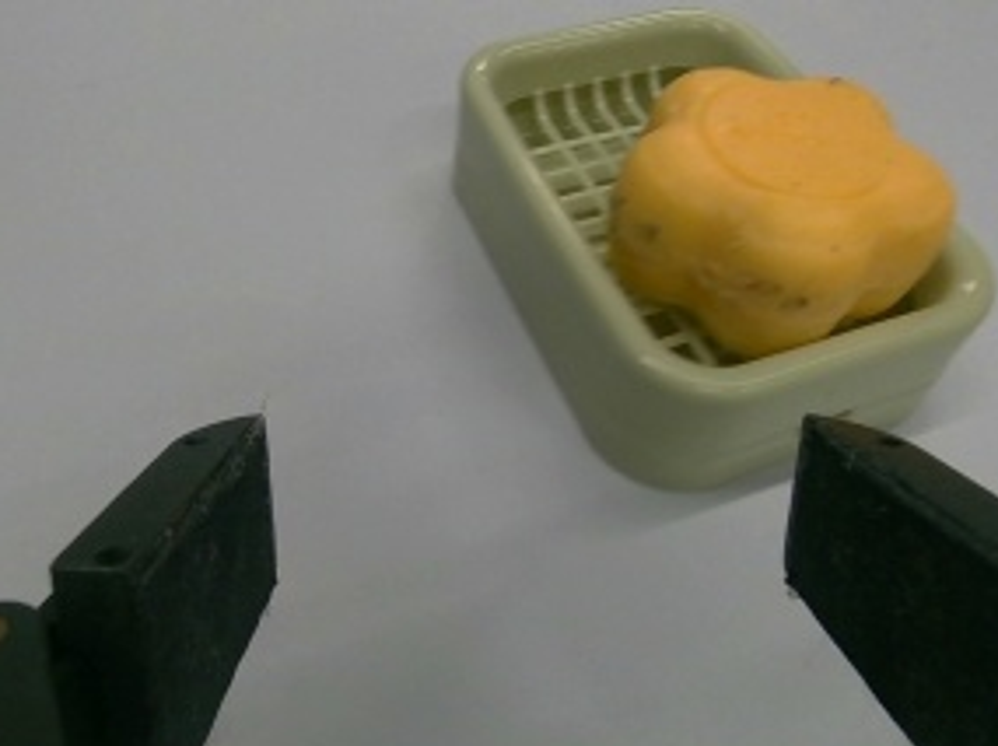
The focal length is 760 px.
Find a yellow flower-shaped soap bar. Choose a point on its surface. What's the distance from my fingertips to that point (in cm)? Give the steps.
Where the fingertips would meet: pixel (516, 471), depth ≈ 11.4 cm
Yellow flower-shaped soap bar: pixel (782, 208), depth ≈ 13.7 cm
Ahead = object depth − fingertip depth = 13.7 − 11.4 = 2.3 cm
Right of the fingertips ≈ 5.0 cm
Down from the fingertips ≈ -4.6 cm
Distance = √(ahead² + right² + down²) = √(2.3² + 5.0² + (-4.6)²) = 7.2 cm
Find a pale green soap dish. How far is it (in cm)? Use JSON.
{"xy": [691, 418], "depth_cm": 14.4}
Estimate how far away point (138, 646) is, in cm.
6.5
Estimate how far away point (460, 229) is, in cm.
20.5
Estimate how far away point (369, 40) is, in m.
0.26
